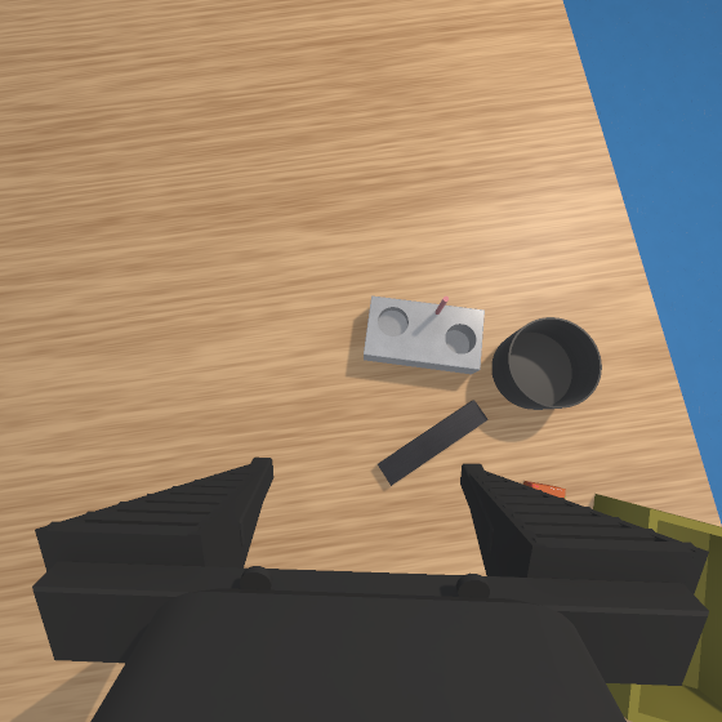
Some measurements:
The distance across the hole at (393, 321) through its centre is 0.025 meters.
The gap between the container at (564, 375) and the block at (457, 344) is 0.016 meters.
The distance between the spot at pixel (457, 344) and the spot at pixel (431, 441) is 0.086 meters.
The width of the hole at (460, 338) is 0.025 meters.
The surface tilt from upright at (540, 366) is 90°.
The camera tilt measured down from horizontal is 79°.
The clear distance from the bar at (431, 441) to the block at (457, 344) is 0.023 meters.
